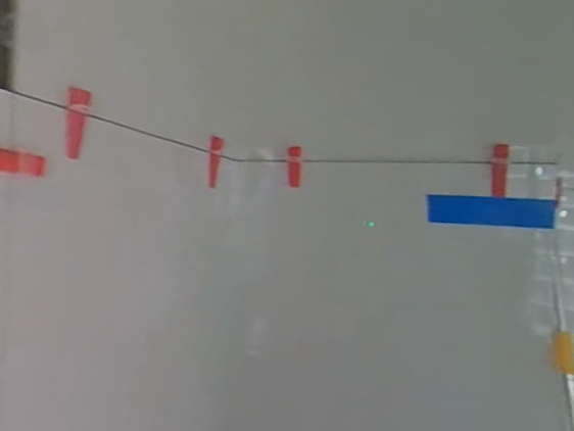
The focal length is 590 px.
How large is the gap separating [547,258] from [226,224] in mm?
663

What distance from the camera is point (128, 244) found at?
4.014 ft

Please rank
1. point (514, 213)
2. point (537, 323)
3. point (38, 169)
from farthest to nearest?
1. point (537, 323)
2. point (514, 213)
3. point (38, 169)

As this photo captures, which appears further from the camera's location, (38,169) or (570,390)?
(570,390)

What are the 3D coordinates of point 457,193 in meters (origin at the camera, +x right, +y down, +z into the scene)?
(0.254, -0.033, 0.881)

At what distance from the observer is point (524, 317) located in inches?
45.88

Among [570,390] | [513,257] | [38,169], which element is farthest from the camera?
[513,257]

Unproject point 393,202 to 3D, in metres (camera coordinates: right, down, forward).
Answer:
(0.170, -0.020, 0.938)

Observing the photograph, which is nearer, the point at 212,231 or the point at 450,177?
the point at 450,177

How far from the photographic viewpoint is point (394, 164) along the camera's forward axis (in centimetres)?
94.0

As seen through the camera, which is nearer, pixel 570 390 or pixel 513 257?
pixel 570 390

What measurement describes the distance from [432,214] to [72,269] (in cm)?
76.5

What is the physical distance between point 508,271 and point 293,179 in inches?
23.98

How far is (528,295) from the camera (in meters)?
1.184

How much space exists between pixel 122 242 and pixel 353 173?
52.2 centimetres

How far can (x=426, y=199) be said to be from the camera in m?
0.896

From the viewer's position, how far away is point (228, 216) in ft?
3.711

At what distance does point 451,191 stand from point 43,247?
2.622 ft

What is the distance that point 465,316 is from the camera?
140.5 centimetres

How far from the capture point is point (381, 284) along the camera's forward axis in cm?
126.1

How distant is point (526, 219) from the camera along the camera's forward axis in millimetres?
841

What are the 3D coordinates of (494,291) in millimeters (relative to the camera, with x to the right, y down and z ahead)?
(465, 170, 1319)
